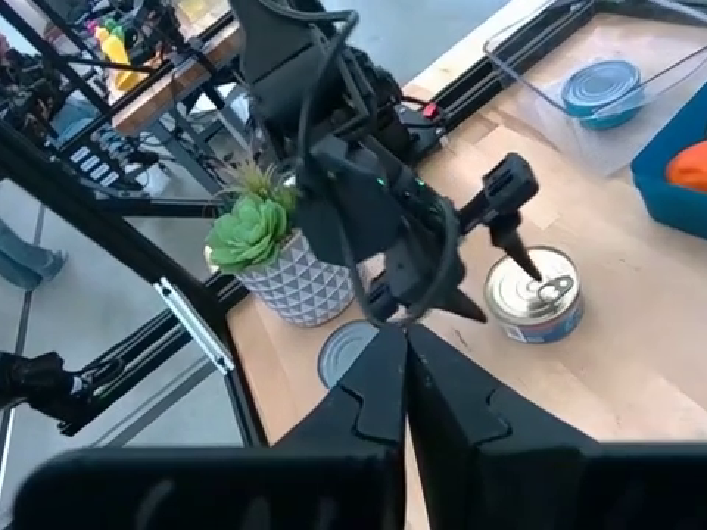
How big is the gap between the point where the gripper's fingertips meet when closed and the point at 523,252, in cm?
32.9

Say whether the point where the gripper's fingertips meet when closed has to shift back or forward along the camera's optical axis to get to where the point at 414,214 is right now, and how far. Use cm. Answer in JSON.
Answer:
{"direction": "forward", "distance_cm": 22.7}

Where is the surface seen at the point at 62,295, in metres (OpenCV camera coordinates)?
(-1.857, 0.193, 3.078)

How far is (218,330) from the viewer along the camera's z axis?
68.5 centimetres

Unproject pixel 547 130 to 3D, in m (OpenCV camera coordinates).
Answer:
(0.247, -0.172, 0.602)

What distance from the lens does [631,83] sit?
53.1 cm

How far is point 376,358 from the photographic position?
0.085 meters

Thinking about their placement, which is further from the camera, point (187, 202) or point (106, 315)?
point (106, 315)

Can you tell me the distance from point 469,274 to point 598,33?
431 mm

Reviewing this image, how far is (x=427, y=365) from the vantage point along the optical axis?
0.084m

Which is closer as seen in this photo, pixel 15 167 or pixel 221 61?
pixel 15 167

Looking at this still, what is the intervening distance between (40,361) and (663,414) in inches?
29.16

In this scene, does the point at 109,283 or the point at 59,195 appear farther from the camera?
the point at 109,283

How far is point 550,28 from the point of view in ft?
2.300

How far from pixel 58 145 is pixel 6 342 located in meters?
1.927

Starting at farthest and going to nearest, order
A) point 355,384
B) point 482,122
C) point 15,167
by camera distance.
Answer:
point 482,122 → point 15,167 → point 355,384

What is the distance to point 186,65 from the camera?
66.07 inches

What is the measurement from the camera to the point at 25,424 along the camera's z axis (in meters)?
2.369

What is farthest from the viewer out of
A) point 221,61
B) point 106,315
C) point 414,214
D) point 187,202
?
point 106,315

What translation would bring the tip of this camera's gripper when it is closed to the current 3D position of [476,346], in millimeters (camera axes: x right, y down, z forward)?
(109, 63, 362)

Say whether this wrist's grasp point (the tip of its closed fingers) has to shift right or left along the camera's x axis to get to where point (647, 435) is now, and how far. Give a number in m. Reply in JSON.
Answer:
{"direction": "right", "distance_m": 0.208}

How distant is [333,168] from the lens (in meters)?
0.301

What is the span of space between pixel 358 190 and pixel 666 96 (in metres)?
0.424

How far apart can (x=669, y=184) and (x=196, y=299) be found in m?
0.572

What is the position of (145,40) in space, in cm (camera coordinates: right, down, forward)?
(-68.3, -73.8, 157.0)

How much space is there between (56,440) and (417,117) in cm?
225.3

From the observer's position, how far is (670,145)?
0.435 meters
